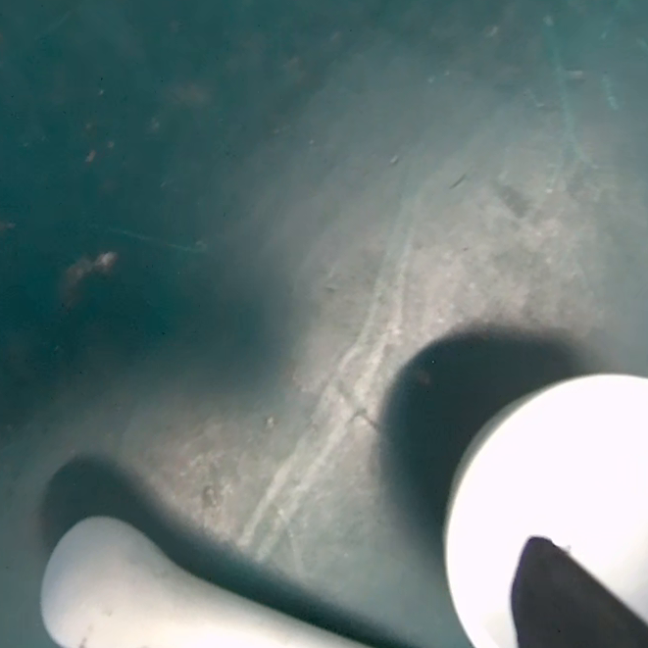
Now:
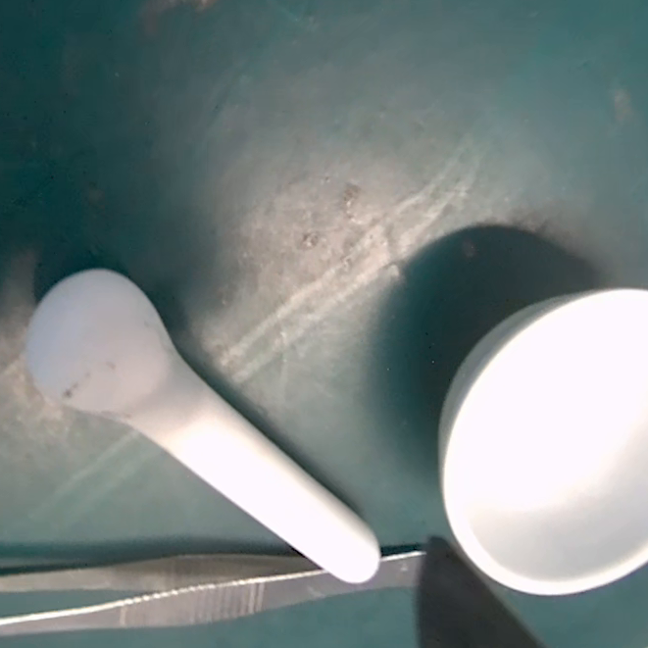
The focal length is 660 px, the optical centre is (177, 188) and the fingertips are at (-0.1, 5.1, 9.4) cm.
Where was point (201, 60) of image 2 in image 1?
[120, 310]
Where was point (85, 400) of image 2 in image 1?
[99, 647]
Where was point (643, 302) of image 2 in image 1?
[591, 388]
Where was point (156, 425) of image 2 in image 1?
[175, 647]
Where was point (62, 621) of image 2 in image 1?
out of view
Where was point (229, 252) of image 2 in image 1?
[202, 457]
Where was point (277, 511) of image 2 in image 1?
out of view
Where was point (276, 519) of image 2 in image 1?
out of view
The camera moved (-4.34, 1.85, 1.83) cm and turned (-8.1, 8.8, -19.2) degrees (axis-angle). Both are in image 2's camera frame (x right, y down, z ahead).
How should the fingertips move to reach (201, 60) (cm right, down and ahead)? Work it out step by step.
Same point in image 1: (120, 310)
Lens distortion: small
With the camera's turn undone = (120, 310) rotated by (8.1, -8.8, 19.2) degrees = (-3, 176)
Disparity in x = -3 − 201 = -204 px
Pixels from centre = -3 − 177 = -180 px
Depth = (focal length × move right − pixels from centre × move ahead) ÷ disparity = (660 × (-4.34) − (-180) × 1.83) ÷ (-204) = (-2864.4 − (-329.4)) ÷ (-204) = -2535 ÷ (-204) = 12.4 cm
Right of the camera ≈ 0.5 cm
Down from the camera ≈ -2.2 cm
From the fingertips = (right, down, depth) − fingertips = (0.5, -2.2, 12.4) − (-0.1, 5.1, 9.4) = (0.6, -7.3, 3.0) cm
Between the fingers? no
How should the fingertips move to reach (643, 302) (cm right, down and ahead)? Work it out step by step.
Same point in image 1: (591, 388)
Lens distortion: small
With the camera's turn undone = (591, 388) rotated by (8.1, -8.8, 19.2) degrees = (387, 375)
Disparity in x = 387 − 643 = -256 px
Pixels from centre = 387 − 177 = 210 px
Depth = (focal length × move right − pixels from centre × move ahead) ÷ disparity = (660 × (-4.34) − 210 × 1.83) ÷ (-256) = (-2864.4 − 384.3) ÷ (-256) = -3248.7 ÷ (-256) = 12.7 cm
Right of the camera ≈ 9.0 cm
Down from the camera ≈ 2.0 cm
From the fingertips = (right, down, depth) − fingertips = (9.0, 2.0, 12.7) − (-0.1, 5.1, 9.4) = (9.1, -3.1, 3.3) cm
Between the fingers? no
